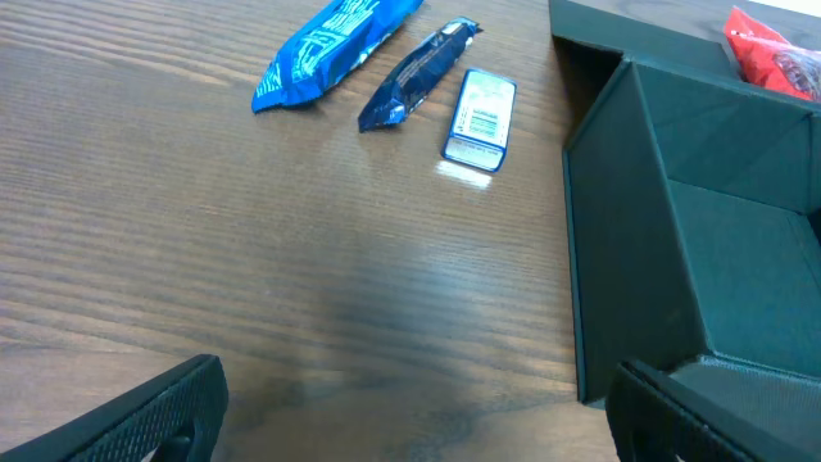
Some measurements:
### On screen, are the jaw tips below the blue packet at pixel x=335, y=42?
yes

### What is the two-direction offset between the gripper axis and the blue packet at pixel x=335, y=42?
5.0 centimetres left; 6.4 centimetres up

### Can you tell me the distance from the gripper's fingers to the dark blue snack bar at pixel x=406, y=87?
21.8 centimetres

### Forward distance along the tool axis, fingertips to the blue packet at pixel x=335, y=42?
22.1 centimetres

